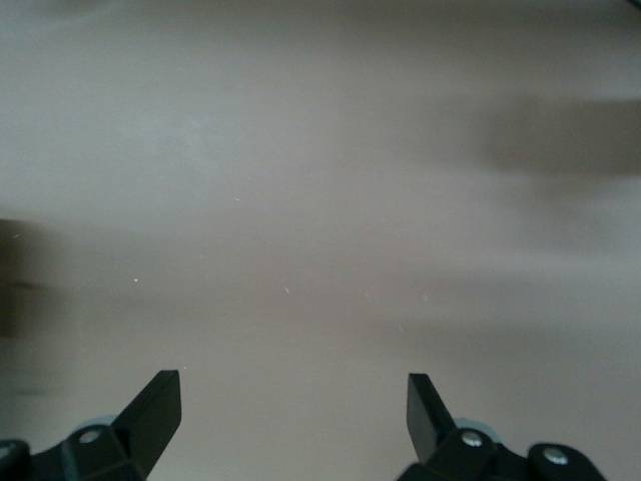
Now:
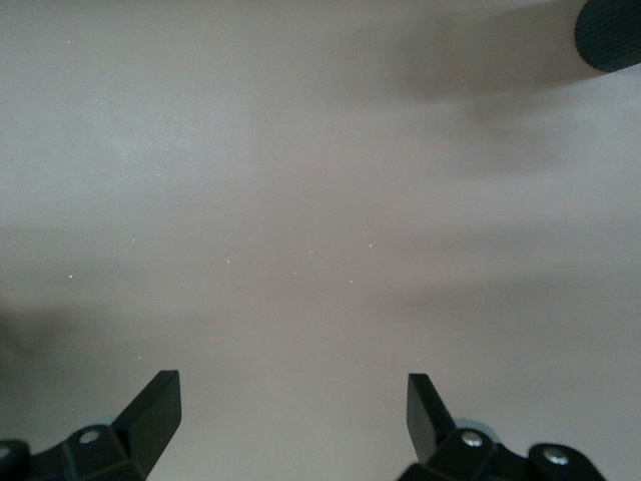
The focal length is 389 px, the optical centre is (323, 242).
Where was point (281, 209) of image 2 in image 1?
[347, 251]
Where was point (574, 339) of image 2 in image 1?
[611, 423]
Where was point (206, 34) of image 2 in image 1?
[307, 80]
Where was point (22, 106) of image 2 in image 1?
[126, 118]
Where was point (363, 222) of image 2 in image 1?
[422, 276]
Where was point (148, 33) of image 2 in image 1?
[254, 71]
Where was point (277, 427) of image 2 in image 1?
[303, 459]
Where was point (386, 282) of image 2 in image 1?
[434, 335]
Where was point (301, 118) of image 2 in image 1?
[381, 170]
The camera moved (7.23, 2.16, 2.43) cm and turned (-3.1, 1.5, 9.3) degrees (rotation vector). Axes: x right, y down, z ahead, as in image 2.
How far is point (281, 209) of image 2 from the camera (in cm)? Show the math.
Same point in image 1: (347, 251)
Lens distortion: small
With the camera's turn undone = (347, 251) rotated by (3.1, -1.5, -9.3) degrees = (336, 227)
Parallax in x = 336 − 281 = 55 px
Pixels from centre = 336 − 323 = 13 px
Depth = (focal length × move right − pixels from centre × move ahead) / parallax = (389 × 7.23 − 13 × 2.43) / 55 = (2812.47 − 31.59) / 55 = 2780.88 / 55 = 50.6 cm
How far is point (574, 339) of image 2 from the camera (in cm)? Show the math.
Same point in image 1: (611, 423)
Lens distortion: small
With the camera's turn undone = (611, 423) rotated by (3.1, -1.5, -9.3) degrees = (613, 349)
Parallax in x = 613 − 574 = 39 px
Pixels from centre = 613 − 323 = 290 px
Depth = (focal length × move right − pixels from centre × move ahead) / parallax = (389 × 7.23 − 290 × 2.43) / 39 = (2812.47 − 704.7) / 39 = 2107.77 / 39 = 54.0 cm
